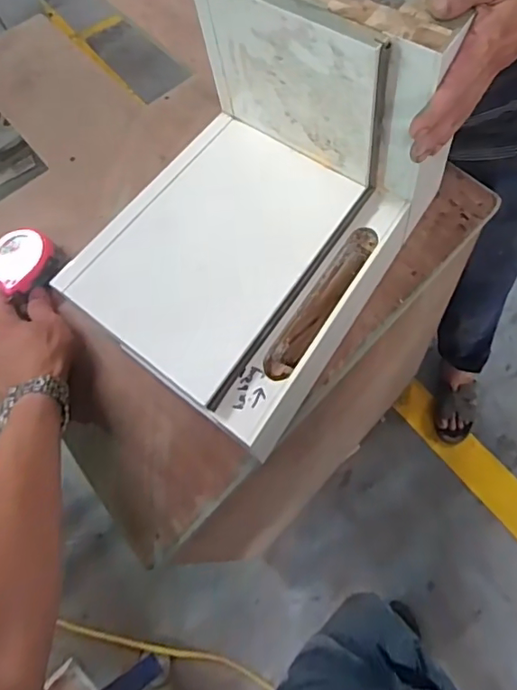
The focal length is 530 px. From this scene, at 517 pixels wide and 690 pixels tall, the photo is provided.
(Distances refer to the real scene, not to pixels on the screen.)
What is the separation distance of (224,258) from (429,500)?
1.037 metres

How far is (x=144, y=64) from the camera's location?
173.9 centimetres

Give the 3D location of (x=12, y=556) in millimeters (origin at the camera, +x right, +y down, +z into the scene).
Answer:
(-159, 121, 432)

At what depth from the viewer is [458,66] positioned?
0.360 metres

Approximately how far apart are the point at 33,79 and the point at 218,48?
0.464m

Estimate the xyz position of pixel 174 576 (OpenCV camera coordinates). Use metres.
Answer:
(-0.177, 0.463, 1.458)

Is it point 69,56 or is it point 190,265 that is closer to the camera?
point 190,265

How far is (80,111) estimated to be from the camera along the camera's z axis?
0.764m

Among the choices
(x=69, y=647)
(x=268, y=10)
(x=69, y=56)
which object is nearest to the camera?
(x=268, y=10)

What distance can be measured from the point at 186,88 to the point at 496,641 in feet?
4.271

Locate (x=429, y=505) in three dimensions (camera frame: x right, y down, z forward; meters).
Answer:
(0.421, 0.339, 1.431)

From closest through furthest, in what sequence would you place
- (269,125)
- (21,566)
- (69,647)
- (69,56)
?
(21,566)
(269,125)
(69,56)
(69,647)

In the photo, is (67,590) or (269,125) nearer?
(269,125)

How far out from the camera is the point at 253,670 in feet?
4.620

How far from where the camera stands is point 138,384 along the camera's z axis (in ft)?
2.041

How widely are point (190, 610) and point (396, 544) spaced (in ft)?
1.576

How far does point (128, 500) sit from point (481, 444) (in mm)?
1080

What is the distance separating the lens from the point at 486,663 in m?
1.340

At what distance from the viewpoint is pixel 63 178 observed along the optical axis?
0.722m

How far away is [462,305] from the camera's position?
1001mm

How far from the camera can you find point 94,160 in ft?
2.388

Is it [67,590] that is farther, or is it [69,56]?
[67,590]

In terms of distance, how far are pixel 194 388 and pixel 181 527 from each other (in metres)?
0.122
